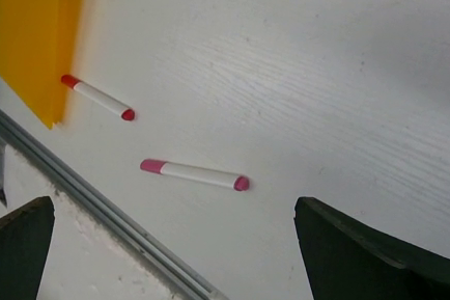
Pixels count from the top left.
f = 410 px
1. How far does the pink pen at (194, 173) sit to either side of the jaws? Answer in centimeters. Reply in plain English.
Something like 1.8 cm to the right.
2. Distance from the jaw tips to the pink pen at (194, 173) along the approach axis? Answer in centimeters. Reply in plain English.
Approx. 14.5 cm.
